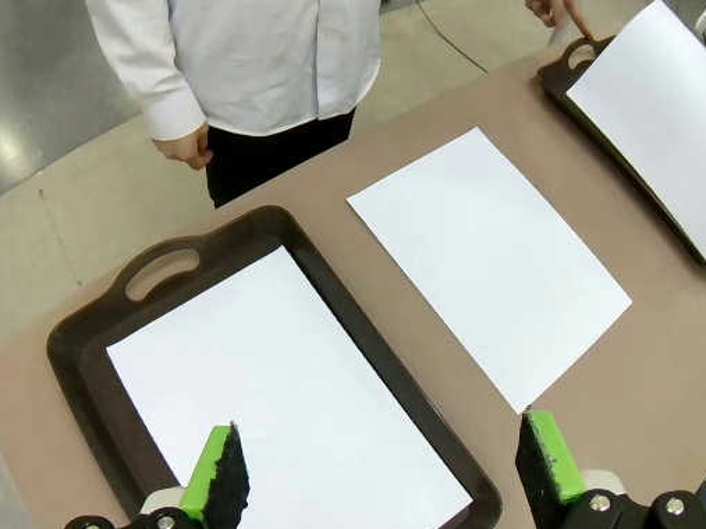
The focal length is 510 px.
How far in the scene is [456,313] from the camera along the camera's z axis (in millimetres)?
514

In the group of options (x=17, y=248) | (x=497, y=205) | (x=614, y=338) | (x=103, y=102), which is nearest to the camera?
(x=614, y=338)

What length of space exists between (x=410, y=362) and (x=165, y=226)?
1.184 m

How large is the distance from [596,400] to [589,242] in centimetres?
19.4

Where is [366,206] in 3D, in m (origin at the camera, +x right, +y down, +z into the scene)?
(0.015, -0.064, 0.558)

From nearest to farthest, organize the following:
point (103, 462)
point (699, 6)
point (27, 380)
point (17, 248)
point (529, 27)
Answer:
point (103, 462) < point (27, 380) < point (17, 248) < point (529, 27) < point (699, 6)

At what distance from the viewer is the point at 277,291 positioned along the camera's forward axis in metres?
0.502

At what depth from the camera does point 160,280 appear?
0.493 metres

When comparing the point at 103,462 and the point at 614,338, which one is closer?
the point at 103,462

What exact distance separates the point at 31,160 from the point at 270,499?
1664mm

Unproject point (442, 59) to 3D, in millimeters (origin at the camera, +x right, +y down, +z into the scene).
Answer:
(380, -879, 2008)

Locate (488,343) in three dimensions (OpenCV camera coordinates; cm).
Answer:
(14.0, 8.1, 50.4)

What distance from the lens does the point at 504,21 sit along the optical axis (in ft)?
7.116

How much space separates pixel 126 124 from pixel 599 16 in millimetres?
2270

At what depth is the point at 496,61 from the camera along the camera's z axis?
6.644 feet

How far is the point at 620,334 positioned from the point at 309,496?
0.385 m

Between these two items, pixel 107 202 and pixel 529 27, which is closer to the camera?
pixel 107 202

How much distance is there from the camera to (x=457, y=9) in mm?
2170

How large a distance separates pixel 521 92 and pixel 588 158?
0.134 meters

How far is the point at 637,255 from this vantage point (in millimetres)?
572

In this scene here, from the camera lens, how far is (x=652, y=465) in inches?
18.08

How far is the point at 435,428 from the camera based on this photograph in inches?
17.62

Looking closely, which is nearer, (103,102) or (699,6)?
(103,102)
